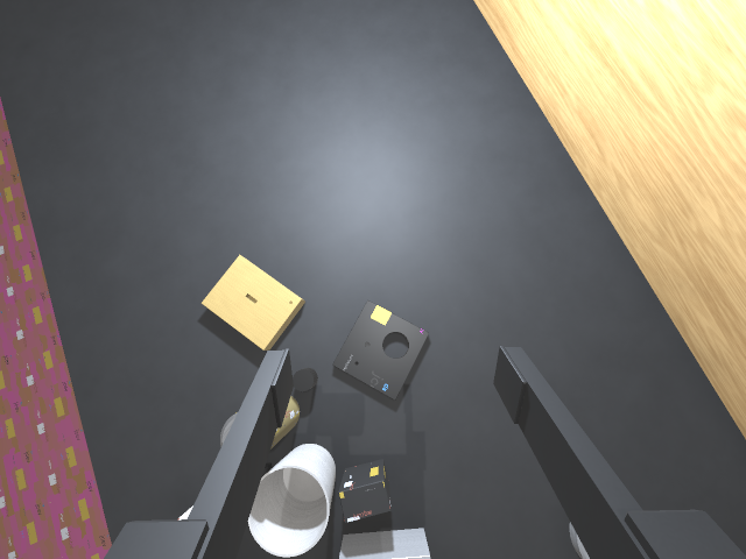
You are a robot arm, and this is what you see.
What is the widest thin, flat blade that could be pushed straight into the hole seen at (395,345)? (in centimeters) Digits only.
3.8
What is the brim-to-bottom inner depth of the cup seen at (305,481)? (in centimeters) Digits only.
10.3
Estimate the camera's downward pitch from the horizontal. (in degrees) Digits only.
79
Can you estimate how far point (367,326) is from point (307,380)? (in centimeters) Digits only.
11.0
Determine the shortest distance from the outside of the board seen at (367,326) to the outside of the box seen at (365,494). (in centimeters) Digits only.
8.0
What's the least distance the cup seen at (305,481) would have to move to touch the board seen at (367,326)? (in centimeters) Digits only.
10.3
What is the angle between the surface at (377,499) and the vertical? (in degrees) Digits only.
90
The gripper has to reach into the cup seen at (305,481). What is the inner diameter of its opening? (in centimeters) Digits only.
8.3
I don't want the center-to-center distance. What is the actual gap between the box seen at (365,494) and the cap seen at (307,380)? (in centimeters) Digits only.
11.7
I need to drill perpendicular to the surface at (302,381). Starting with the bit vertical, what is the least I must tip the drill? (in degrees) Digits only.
0
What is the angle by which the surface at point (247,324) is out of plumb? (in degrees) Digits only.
90
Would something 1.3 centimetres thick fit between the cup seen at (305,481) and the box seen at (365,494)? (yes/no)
no
